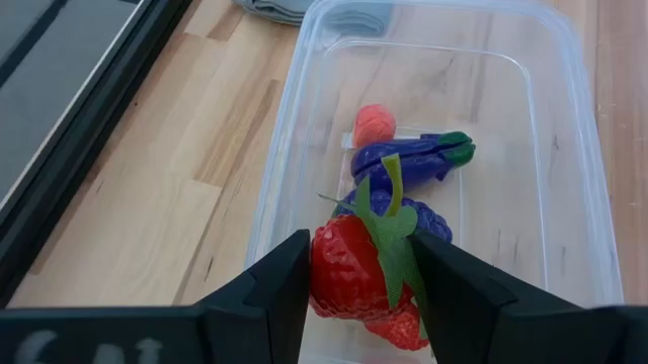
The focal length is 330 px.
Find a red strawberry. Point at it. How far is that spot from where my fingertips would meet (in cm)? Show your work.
Where the fingertips would meet: at (357, 242), depth: about 11.0 cm
Red strawberry: at (347, 277), depth: about 9.0 cm
Forward = object depth - fingertip depth = 9.0 - 11.0 = -2.0 cm
Right of the fingertips: about -0.4 cm
Down from the fingertips: about 0.6 cm
Distance = sqrt(forward^2 + right^2 + down^2) = sqrt((-2.0)^2 + (-0.4)^2 + 0.6^2) = 2.1 cm
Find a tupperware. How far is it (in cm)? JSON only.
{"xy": [469, 65], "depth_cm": 24.4}
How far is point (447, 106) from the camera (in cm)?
23.2
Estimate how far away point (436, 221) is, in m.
0.161
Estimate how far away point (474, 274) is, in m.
0.071
